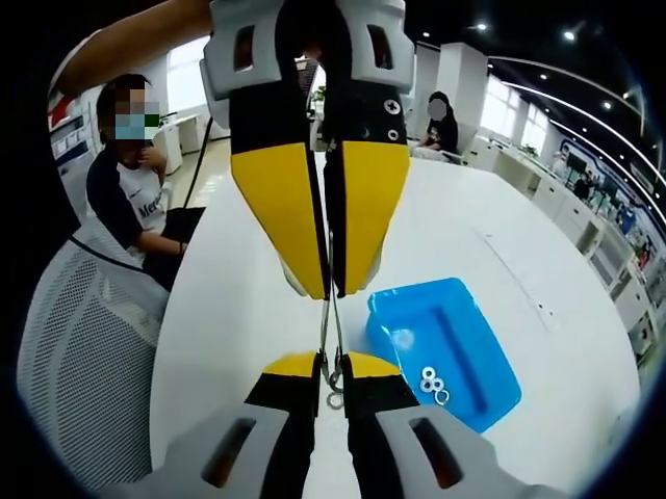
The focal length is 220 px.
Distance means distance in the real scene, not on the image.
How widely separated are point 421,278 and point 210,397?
30.8cm

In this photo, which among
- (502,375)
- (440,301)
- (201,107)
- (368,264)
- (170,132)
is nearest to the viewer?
(368,264)

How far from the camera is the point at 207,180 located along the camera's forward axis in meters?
2.196

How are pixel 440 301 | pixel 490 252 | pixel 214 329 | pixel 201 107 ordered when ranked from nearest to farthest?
pixel 214 329 → pixel 440 301 → pixel 490 252 → pixel 201 107

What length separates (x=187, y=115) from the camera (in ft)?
9.475

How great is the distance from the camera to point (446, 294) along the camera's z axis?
239 millimetres

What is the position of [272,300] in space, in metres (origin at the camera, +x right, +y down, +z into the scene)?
(-0.077, 0.057, 0.255)

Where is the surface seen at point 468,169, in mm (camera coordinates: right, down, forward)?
(579, -367, 781)

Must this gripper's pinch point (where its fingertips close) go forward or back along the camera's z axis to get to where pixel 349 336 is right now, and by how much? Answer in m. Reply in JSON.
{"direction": "forward", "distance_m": 0.105}

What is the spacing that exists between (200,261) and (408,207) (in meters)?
0.412

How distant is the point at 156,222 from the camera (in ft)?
1.864

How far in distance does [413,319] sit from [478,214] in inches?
15.56

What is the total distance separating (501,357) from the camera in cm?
15.7

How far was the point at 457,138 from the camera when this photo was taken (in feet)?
5.801

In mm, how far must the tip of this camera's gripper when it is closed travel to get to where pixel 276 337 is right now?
121

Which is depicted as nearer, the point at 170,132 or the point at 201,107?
the point at 170,132

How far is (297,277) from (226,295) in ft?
0.759

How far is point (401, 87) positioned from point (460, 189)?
0.650m

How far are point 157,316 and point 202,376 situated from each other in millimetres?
120

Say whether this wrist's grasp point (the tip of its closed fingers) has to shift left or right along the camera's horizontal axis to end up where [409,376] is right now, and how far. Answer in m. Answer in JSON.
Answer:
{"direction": "right", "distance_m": 0.073}

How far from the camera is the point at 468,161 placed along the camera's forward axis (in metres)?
2.870

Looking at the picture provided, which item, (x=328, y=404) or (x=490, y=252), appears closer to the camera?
(x=328, y=404)

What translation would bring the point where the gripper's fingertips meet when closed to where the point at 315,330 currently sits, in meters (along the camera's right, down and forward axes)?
(-0.026, 0.022, 0.107)

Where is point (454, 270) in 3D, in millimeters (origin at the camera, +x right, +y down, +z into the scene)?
(191, 27, 318)

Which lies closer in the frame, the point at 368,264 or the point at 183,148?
the point at 368,264

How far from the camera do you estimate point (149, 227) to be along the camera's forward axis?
529 millimetres

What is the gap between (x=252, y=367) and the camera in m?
0.191
